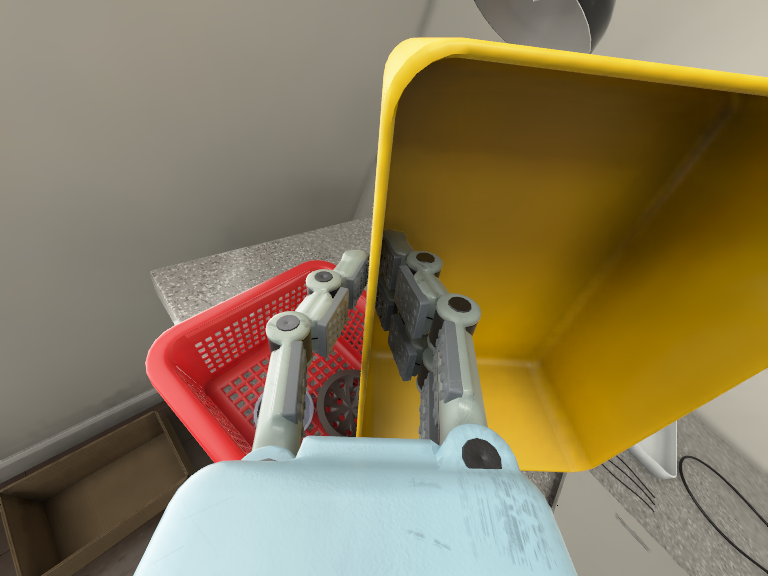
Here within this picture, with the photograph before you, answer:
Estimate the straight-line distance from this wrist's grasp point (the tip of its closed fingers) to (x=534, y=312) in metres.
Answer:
0.13

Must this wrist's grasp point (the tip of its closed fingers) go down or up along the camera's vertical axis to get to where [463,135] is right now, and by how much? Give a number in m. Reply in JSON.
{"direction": "up", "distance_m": 0.062}

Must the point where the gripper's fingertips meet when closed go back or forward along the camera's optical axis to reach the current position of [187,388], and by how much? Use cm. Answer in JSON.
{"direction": "forward", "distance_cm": 5.7}

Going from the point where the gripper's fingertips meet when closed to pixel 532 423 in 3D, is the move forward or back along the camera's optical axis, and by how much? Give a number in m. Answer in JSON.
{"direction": "forward", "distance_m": 0.059}

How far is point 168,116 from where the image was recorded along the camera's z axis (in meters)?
0.44

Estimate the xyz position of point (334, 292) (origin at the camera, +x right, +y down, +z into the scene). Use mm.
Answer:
(-21, 2, 121)

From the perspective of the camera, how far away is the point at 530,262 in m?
0.17

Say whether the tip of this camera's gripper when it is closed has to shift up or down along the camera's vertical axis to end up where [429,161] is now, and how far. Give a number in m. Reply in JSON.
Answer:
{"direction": "up", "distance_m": 0.053}

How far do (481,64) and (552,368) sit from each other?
0.680 feet

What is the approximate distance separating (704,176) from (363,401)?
0.18 meters

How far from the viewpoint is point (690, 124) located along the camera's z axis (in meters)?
0.13

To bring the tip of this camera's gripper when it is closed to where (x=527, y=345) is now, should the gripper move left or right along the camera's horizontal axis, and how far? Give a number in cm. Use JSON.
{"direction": "right", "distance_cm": 12.1}

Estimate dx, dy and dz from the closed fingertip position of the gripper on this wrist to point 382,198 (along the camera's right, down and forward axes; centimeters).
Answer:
(0.6, -1.3, -8.2)

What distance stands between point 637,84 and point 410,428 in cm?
21.1

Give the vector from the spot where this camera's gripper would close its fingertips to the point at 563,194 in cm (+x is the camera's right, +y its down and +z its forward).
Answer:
(9.8, -4.1, 0.1)

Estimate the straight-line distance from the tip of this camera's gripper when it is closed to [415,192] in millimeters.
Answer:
47

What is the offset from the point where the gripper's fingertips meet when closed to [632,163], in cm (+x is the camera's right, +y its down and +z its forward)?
(12.5, -5.2, -0.9)

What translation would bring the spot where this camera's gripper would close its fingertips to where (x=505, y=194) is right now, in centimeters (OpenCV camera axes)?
(6.9, -4.1, 0.1)

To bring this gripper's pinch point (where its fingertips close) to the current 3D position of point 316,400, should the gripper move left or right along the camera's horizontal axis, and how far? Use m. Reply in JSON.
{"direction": "left", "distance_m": 0.064}

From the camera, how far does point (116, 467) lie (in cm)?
85.4
